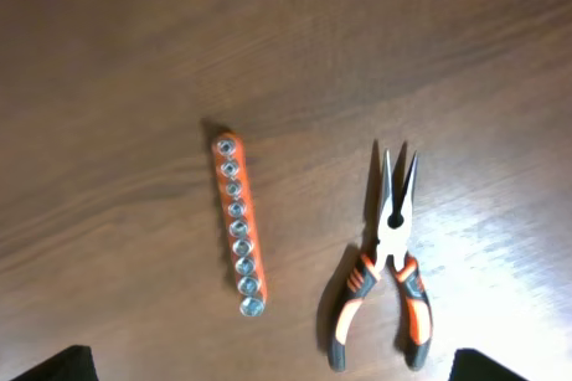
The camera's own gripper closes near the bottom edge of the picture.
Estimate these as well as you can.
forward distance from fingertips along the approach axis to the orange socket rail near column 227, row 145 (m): 0.18
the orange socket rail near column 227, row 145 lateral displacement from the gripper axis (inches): 1 to the left
